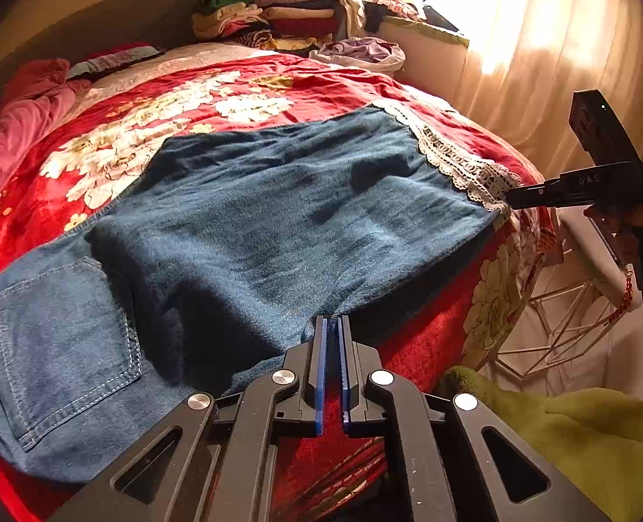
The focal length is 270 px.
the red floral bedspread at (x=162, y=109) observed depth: 305 mm
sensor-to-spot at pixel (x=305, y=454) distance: 119 mm
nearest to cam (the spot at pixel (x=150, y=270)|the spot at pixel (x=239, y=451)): the spot at pixel (x=239, y=451)
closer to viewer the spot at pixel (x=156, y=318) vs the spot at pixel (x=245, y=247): the spot at pixel (x=156, y=318)
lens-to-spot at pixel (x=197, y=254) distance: 135 mm
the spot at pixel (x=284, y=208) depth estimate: 172 mm
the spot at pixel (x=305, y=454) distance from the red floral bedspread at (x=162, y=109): 444 mm
